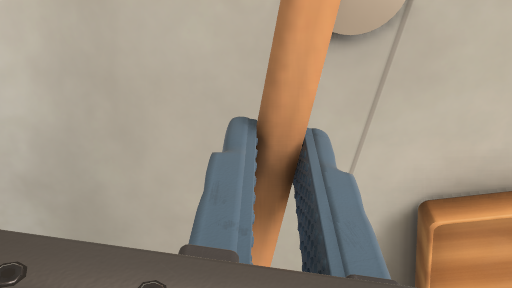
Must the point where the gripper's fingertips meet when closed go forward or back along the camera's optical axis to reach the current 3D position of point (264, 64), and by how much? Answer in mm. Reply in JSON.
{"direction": "forward", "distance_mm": 117}

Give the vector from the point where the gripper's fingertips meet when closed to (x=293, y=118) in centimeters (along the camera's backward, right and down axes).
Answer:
(2.2, 0.5, -0.9)

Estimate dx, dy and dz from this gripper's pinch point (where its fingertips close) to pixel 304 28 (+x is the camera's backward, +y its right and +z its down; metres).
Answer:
(0.037, 0.007, -0.035)

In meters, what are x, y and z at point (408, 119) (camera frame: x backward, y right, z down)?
(-0.288, 0.114, -0.018)

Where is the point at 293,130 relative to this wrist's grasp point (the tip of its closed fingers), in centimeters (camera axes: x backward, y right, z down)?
(2.0, 0.5, -0.5)

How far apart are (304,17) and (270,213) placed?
2.94 inches

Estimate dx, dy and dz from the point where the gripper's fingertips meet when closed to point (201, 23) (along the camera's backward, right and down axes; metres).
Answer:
(-0.104, -0.044, -0.081)

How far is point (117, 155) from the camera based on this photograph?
309 mm

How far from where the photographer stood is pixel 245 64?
270 mm

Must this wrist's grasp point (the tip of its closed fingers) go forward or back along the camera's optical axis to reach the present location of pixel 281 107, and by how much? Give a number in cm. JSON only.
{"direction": "back", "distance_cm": 2.4}

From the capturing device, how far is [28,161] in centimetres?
31.4

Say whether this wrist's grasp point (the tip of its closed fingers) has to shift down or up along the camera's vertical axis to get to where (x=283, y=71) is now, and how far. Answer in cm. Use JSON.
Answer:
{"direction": "up", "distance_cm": 2.3}

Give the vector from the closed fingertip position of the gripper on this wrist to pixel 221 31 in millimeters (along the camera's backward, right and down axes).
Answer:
(-107, -31, -76)

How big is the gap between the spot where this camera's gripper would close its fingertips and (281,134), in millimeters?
20

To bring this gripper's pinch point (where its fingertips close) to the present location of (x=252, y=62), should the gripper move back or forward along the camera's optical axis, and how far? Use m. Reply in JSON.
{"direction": "forward", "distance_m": 0.117}

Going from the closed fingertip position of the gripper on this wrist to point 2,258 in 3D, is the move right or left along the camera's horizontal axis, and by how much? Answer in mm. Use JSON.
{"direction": "left", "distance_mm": 46}

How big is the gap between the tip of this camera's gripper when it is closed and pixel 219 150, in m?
0.157

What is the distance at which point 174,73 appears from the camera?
0.274m
